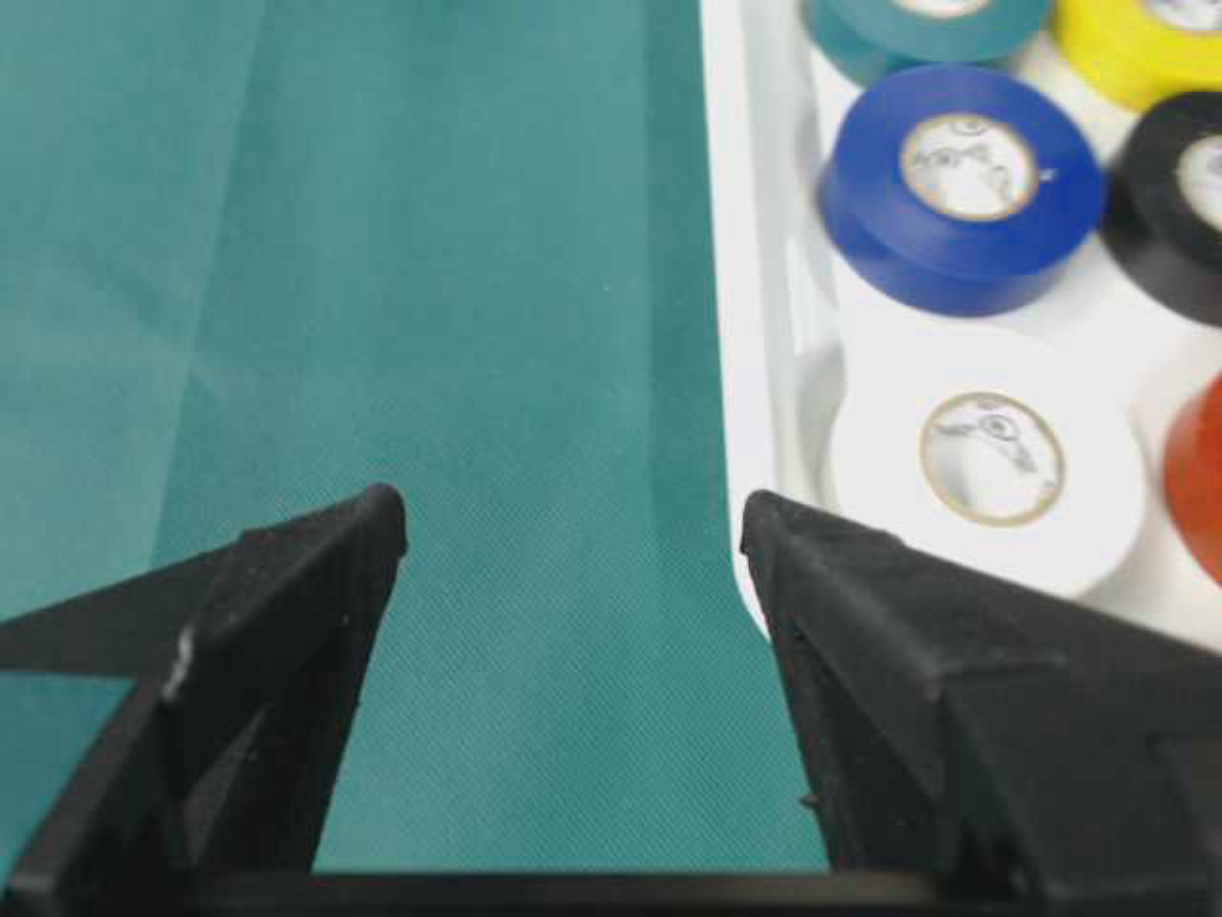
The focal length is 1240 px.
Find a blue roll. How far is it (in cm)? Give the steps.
Location: (961, 190)
Endpoints: (850, 110), (1059, 267)
Span in the image = sqrt((1059 - 850)^2 + (267 - 110)^2) = 261 px
Physical span: about 7.3 cm
Depth = focal length * physical span / span in the image = 1240 * 7.3 / 261 = 34.7 cm
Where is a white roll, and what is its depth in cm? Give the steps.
Location: (978, 447)
Endpoints: (846, 401), (1145, 500)
Span in the image = sqrt((1145 - 846)^2 + (500 - 401)^2) = 315 px
Physical span: about 7.6 cm
Depth = focal length * physical span / span in the image = 1240 * 7.6 / 315 = 29.9 cm
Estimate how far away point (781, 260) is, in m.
0.35
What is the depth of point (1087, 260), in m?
0.36
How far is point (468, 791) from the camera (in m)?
0.28
